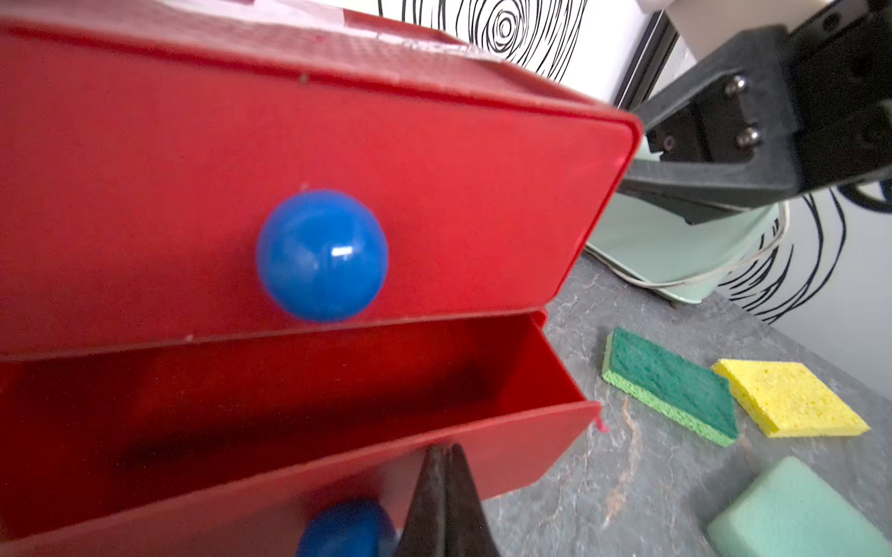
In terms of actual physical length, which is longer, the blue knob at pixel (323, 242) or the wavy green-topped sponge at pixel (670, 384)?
the wavy green-topped sponge

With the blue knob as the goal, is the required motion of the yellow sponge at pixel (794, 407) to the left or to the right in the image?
left

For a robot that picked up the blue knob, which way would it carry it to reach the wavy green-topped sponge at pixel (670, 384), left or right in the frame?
right

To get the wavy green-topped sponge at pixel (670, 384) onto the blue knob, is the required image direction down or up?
up

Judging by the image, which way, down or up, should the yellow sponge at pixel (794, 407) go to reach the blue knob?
up

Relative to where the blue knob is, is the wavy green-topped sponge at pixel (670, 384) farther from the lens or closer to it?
farther

